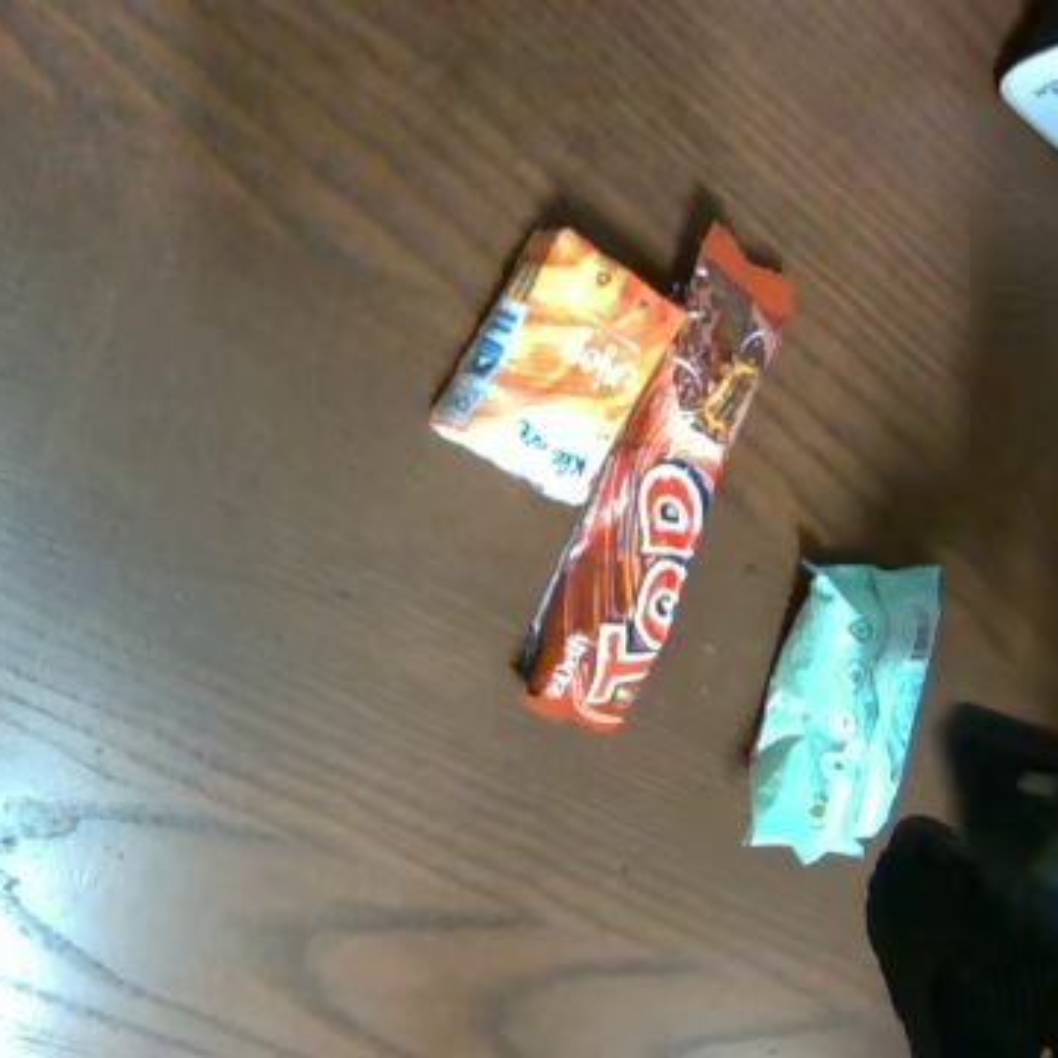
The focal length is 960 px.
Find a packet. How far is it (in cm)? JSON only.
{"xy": [603, 615], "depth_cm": 33.2}
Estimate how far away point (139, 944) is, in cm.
33.3
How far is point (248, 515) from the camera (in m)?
0.308
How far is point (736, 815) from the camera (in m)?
0.401
